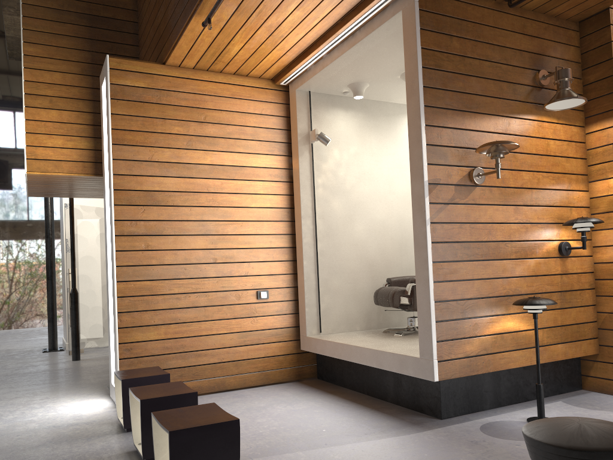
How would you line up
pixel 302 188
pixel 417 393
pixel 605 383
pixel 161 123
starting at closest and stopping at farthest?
1. pixel 417 393
2. pixel 605 383
3. pixel 161 123
4. pixel 302 188

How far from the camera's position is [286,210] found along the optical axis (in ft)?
17.6

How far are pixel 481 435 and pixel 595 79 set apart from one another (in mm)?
2998

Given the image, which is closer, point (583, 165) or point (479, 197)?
point (479, 197)

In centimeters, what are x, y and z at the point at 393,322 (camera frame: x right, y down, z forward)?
(93, 71, 569)

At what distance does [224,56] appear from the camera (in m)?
4.76

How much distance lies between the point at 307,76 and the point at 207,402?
3.14 metres

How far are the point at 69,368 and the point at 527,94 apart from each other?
6150 millimetres

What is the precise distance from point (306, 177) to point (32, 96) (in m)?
2.94

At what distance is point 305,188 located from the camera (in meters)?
5.28

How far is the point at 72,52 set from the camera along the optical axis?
18.5ft

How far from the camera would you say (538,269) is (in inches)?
160

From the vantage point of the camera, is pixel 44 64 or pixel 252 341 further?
pixel 44 64

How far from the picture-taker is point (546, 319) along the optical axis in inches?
160

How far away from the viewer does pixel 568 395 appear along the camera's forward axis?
4327 millimetres

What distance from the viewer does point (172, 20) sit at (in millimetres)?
4535

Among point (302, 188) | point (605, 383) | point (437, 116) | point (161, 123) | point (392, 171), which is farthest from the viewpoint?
point (392, 171)

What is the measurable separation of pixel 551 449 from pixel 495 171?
2.73 m

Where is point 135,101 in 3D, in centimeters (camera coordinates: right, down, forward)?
(-154, -139, 477)

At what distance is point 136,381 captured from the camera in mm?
3807

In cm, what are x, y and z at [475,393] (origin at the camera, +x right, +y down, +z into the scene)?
(126, 101, 394)

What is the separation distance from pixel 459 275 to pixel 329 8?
2.20m

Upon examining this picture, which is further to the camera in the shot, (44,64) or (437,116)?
(44,64)
